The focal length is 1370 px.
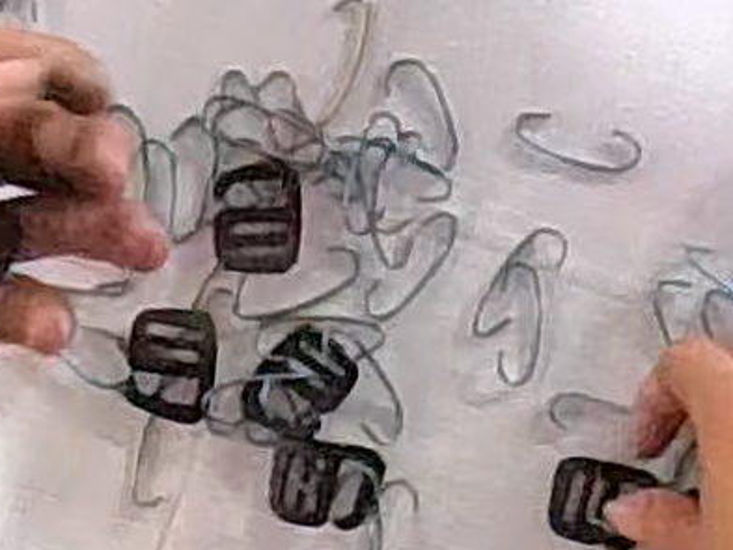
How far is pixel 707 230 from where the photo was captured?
414mm

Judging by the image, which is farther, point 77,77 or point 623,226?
point 623,226

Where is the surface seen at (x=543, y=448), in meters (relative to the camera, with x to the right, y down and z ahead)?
(0.054, 0.053, 0.417)

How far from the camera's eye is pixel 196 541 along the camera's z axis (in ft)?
1.36

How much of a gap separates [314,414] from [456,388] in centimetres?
4.3

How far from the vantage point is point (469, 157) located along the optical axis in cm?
41.1

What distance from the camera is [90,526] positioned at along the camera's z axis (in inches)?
16.32

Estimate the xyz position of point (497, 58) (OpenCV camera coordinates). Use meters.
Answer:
(0.039, -0.065, 0.409)

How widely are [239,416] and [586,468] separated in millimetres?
107

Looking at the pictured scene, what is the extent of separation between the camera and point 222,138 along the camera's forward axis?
407mm

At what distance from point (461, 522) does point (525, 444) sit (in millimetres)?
31

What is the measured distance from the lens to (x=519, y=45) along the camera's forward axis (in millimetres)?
410

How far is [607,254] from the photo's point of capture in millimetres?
414

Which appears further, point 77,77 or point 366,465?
point 366,465

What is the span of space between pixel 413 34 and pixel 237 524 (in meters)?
0.16

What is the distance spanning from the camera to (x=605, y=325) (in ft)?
1.36

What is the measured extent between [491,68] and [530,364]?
0.09 meters

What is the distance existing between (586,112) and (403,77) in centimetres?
5.7

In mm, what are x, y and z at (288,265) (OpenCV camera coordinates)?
(-23, -3, 409)

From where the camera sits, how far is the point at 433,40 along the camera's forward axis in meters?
0.41
